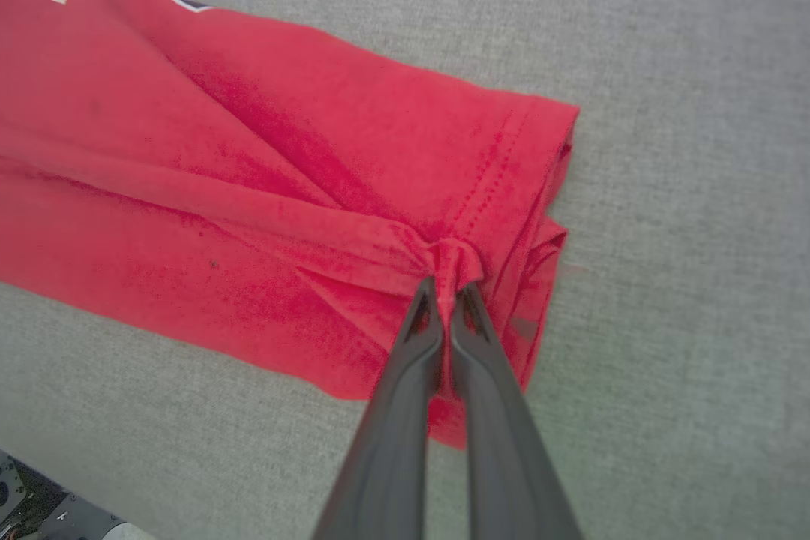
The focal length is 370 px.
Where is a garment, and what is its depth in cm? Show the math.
Position in the image: (232, 175)
Edge pixels: (202, 346), (298, 25)
Size in the image = √((298 - 202)² + (346 - 25)²) = 335 px
True size ≈ 12.2 cm
Depth = focal length × true size / size in the image = 370 × 12.2 / 335 = 13.5 cm
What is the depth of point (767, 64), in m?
0.119
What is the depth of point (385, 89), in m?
0.123
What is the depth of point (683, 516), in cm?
10.4
